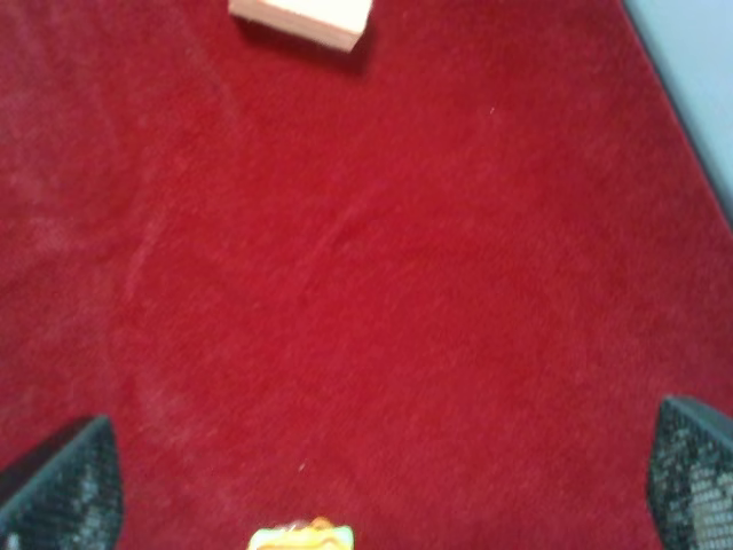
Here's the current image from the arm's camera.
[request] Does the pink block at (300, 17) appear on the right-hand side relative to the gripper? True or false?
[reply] false
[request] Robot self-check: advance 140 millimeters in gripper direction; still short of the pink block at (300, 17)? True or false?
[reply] true
